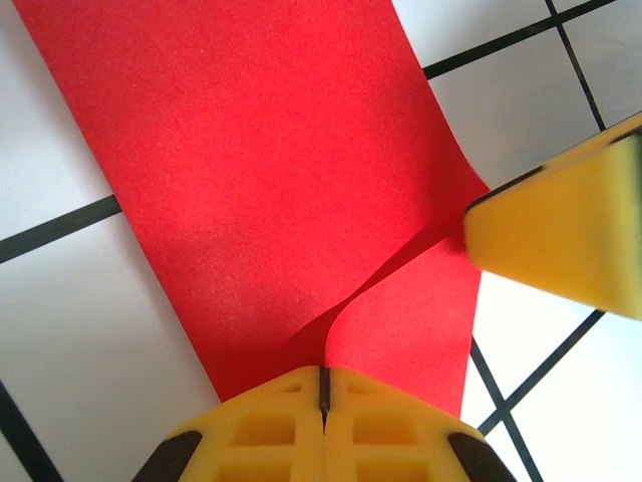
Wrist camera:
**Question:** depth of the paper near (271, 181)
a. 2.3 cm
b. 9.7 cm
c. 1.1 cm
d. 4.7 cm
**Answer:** b

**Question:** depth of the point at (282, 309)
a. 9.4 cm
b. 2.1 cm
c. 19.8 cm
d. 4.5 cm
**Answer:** a

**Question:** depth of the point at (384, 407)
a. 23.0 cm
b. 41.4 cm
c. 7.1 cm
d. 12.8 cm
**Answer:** c

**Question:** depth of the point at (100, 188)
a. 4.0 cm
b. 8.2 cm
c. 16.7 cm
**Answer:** b

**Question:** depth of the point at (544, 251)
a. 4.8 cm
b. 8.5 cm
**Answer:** b

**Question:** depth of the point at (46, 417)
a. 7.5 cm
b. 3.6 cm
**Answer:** a

